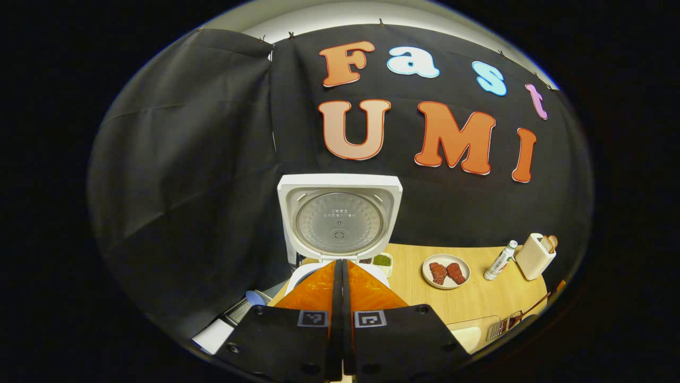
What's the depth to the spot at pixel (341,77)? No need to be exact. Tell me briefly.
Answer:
640 mm.
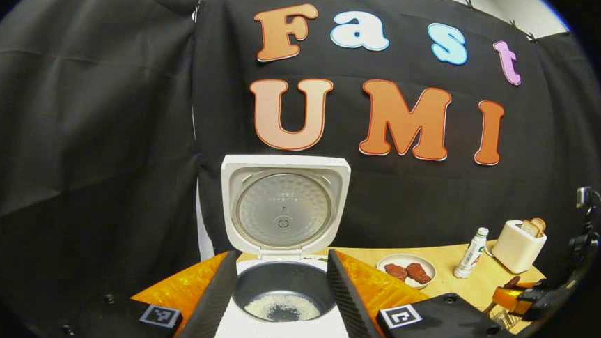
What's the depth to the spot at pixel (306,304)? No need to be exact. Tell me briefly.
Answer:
427 mm.
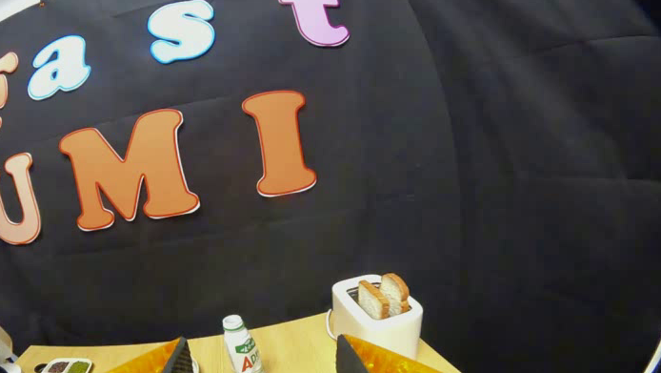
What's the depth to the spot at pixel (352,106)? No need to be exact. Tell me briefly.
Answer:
889 mm.
